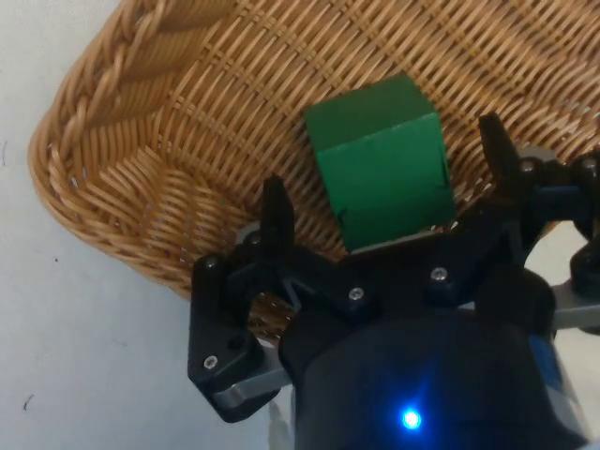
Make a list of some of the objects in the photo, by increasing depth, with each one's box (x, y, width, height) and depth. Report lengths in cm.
1. green cube: [306, 75, 150, 175], 21.8 cm
2. brown wicker basket: [29, 0, 571, 295], 26.6 cm

